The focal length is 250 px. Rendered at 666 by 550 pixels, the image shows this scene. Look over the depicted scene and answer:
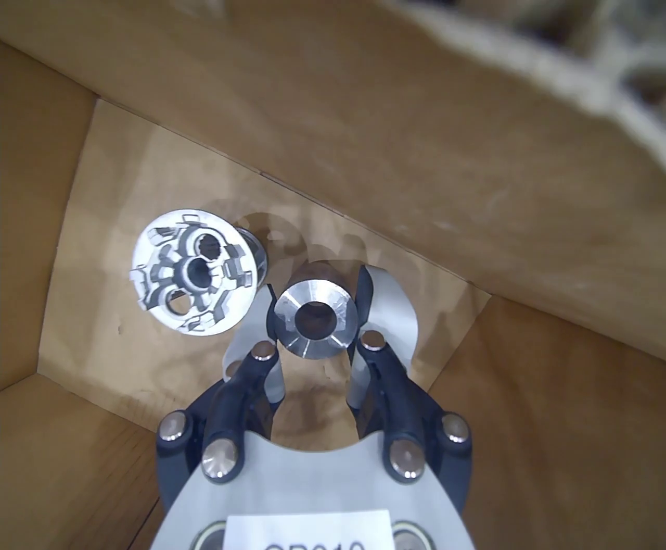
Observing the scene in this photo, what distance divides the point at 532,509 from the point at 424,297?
4.40 inches

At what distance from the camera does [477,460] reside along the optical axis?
4.86 inches

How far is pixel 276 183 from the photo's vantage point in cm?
15.8

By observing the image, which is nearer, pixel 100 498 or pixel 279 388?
pixel 279 388

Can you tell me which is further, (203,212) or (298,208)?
(298,208)

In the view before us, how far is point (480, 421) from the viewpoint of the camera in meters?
0.13

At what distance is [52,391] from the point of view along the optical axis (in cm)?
19.8

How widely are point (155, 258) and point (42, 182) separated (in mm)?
114

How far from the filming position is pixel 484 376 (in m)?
0.14

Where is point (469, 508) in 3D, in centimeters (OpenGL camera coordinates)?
(7.2, -11.0, -11.5)

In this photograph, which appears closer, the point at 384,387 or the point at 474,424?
the point at 384,387

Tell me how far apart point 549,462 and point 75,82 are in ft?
0.98

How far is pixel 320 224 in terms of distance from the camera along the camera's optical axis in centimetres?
16.3

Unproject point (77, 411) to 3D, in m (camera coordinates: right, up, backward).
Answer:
(-0.196, -0.106, -0.197)

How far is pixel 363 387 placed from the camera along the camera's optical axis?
0.296 ft

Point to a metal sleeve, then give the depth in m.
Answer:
(316, 335), 0.105 m

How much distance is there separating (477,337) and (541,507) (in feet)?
0.30

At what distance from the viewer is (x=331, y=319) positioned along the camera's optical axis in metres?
0.11
